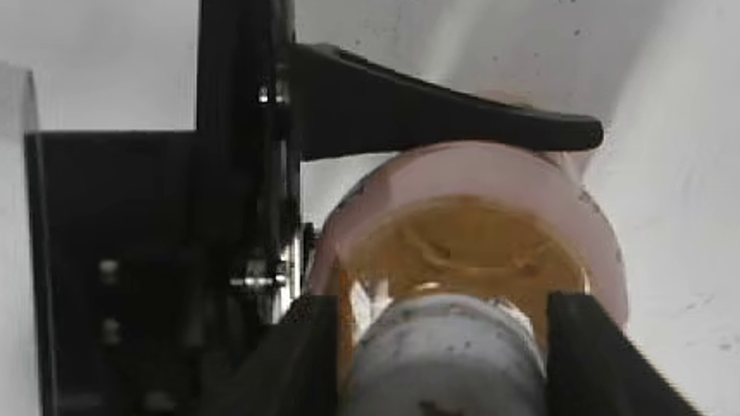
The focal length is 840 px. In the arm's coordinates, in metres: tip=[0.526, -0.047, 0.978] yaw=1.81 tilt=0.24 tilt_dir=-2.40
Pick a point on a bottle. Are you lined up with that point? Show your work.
Bottle: pixel (444, 254)
Going straight down, the gripper lands at: (446, 358)
Gap right in the picture ≈ -0.003 m
Gap up in the picture ≈ 0.007 m
Picture right, in the arm's axes = (cos(yaw), sin(yaw)) = (cos(1.81), sin(1.81)) = (-0.237, 0.972)
Picture up, in the arm's axes = (-sin(yaw), cos(yaw)) = (-0.972, -0.237)
Move = gap right * picture right + gap up * picture up = -0.003 * (-0.237, 0.972) + 0.007 * (-0.972, -0.237) = (-0.006, -0.005) m
Goal = tip + move = (0.526, -0.047) + (-0.006, -0.005) = (0.520, -0.052) m
Distance to move = sqrt((-0.006)^2 + (-0.005)^2) = 0.008 m
Lined up (within 0.02 m)? 0.008 < 0.02, so yes
